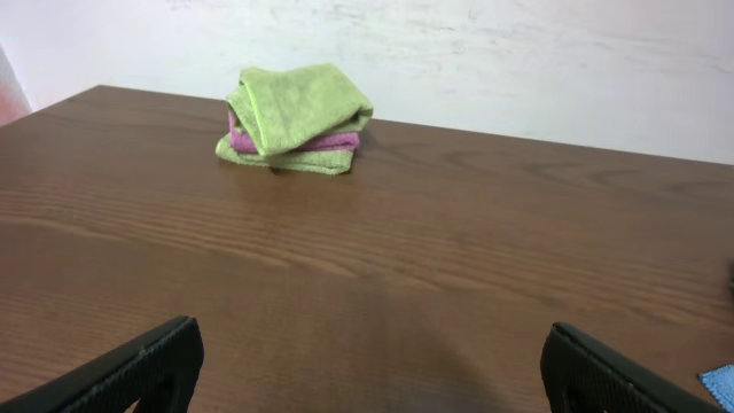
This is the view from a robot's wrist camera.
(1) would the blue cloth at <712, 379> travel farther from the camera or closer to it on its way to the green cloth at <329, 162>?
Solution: Farther.
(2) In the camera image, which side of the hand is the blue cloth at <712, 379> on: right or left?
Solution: Right.
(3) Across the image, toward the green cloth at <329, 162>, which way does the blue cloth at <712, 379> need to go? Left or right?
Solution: Left.
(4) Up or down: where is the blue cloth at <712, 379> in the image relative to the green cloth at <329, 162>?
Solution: Down.
